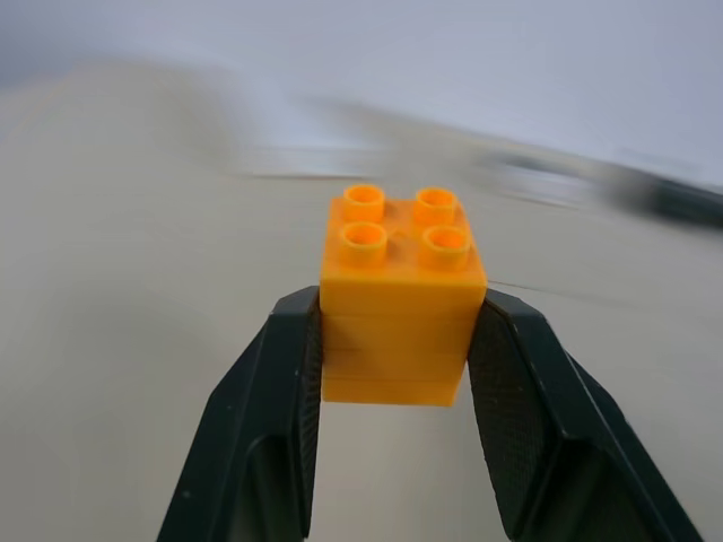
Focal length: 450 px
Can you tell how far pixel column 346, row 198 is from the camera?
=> 94 mm
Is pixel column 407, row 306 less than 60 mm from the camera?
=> no
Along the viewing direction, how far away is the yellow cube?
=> 82 mm
